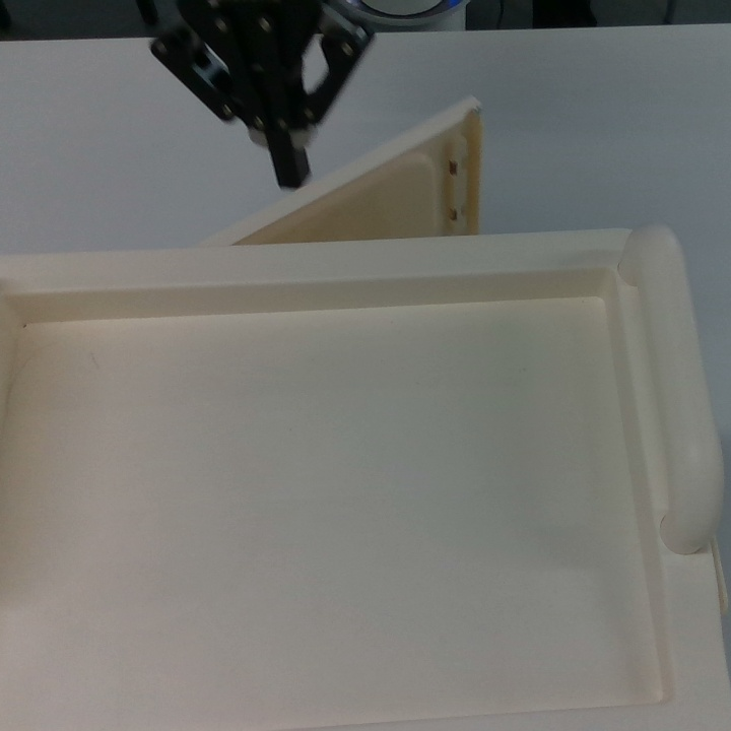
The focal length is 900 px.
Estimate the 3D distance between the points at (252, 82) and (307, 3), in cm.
5.8
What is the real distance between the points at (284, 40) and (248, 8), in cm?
2.4
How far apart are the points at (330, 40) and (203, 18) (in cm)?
7.0
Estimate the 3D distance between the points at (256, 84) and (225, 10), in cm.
4.2
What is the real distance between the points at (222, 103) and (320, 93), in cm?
6.1
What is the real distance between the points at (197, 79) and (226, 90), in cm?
2.5
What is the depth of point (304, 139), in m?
0.54
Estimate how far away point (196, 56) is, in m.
0.52
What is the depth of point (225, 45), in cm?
49.1
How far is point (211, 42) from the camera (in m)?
0.50
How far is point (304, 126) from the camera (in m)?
0.54
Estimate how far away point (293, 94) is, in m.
0.52
